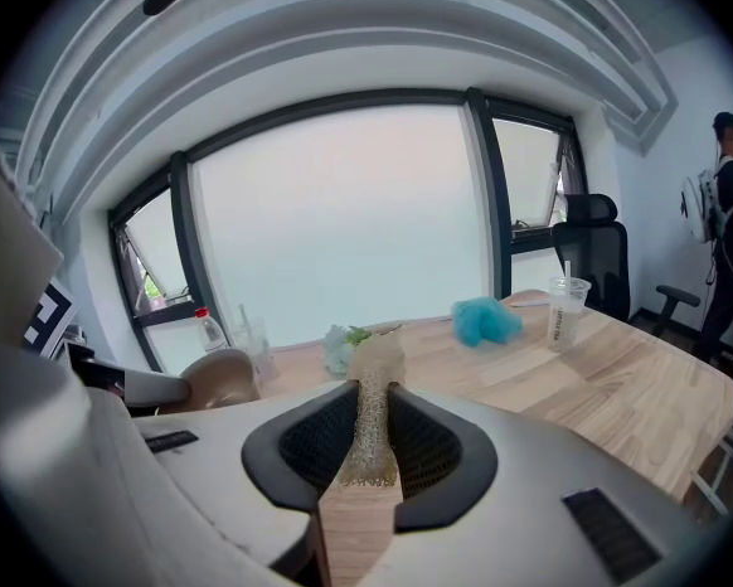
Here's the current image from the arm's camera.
Is it point (386, 314) or point (426, 428) that's closer to the camera?
point (426, 428)
please estimate depth for point (296, 229)
86.9cm
How far is point (426, 428) to point (271, 148)?
115.5cm
